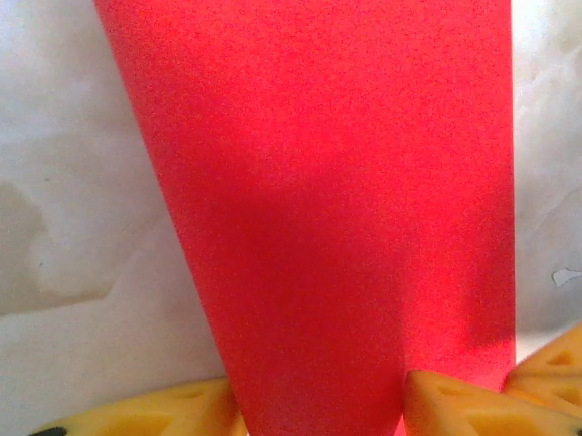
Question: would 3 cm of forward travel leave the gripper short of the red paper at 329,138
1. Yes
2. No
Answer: 2

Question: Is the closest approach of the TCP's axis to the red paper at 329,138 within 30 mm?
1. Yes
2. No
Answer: 2

